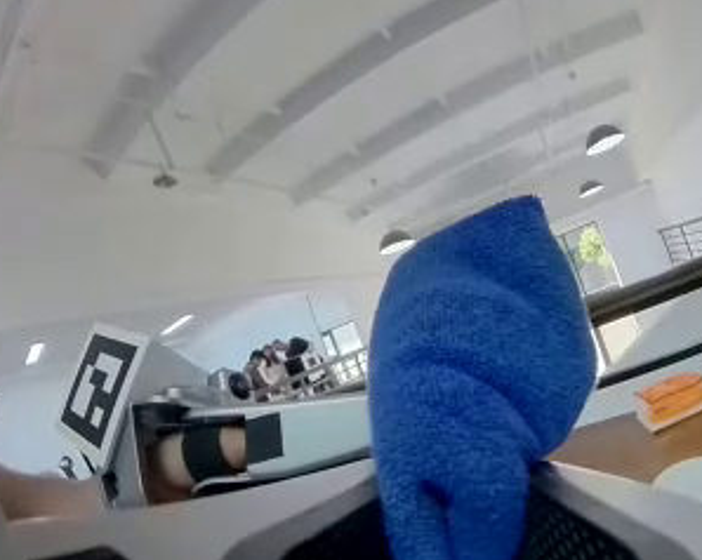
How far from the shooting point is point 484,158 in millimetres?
5635

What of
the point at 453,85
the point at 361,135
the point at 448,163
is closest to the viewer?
the point at 453,85

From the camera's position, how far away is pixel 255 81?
337.5 cm

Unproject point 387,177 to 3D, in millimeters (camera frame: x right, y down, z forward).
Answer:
(555, -1702, 5851)

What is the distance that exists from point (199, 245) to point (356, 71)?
2.700 meters

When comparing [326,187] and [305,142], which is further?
[326,187]

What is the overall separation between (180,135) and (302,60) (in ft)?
4.949

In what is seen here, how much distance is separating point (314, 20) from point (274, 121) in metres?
1.374

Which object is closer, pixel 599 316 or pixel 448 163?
pixel 599 316

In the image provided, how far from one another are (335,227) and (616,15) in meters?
5.362

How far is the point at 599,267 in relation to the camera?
21.035ft

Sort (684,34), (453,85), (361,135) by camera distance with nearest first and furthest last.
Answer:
1. (684,34)
2. (453,85)
3. (361,135)

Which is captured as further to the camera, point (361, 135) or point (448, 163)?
point (448, 163)

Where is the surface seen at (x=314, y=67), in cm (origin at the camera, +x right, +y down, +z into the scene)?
(-46.5, -211.2, 340.9)

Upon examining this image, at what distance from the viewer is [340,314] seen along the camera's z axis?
22.532 feet

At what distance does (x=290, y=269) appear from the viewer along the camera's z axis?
18.198 ft

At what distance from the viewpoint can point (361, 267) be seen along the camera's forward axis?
688.1cm

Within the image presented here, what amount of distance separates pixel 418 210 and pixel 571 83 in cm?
392.5

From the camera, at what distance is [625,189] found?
18.640 feet

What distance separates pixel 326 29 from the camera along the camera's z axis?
295.3 centimetres

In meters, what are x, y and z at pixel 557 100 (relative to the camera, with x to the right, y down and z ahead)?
(2.928, -2.818, 4.414)

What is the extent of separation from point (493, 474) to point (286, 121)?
4356 millimetres

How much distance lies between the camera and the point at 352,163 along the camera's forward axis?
519.4 centimetres
